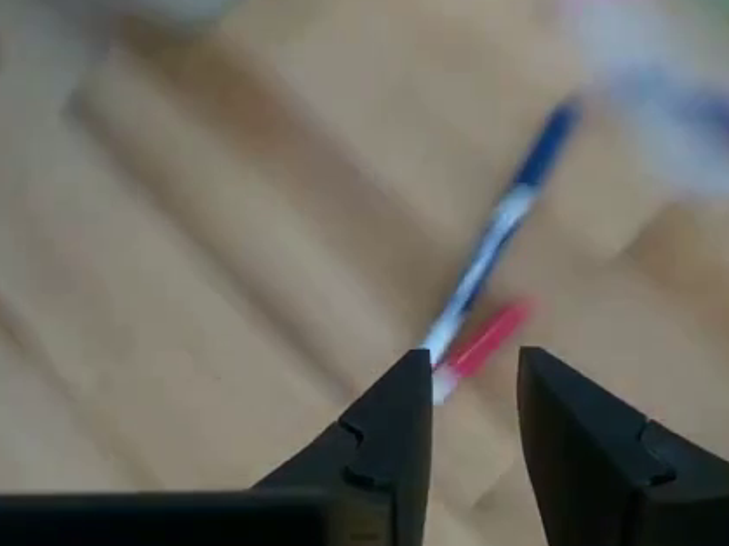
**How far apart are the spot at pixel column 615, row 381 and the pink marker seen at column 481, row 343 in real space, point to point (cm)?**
Straight line: 6 centimeters.

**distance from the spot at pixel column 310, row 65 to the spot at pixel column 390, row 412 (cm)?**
Best guess: 23 centimeters.

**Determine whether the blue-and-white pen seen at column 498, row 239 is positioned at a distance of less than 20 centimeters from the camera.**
No

